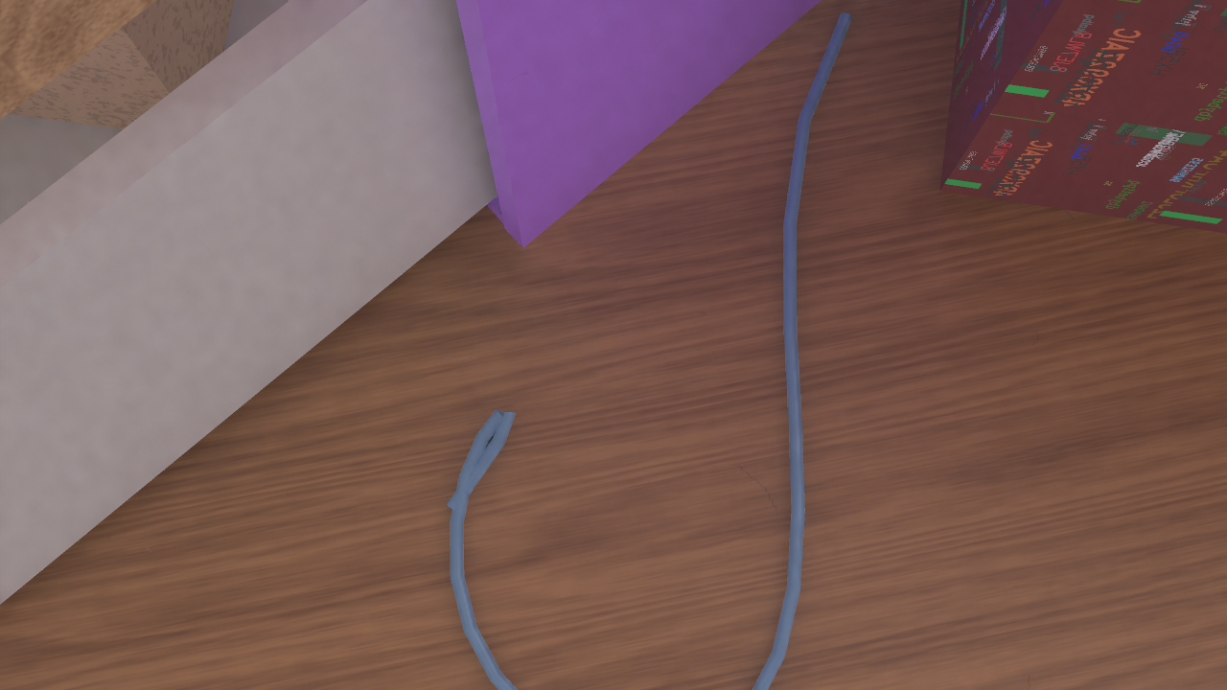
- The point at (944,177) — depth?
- 37 centimeters
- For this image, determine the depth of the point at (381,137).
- 29 centimeters
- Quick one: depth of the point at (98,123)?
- 36 centimeters
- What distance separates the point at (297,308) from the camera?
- 33 centimeters
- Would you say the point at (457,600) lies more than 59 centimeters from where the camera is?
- No
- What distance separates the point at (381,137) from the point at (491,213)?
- 8 centimeters
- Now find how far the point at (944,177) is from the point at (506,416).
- 12 centimeters
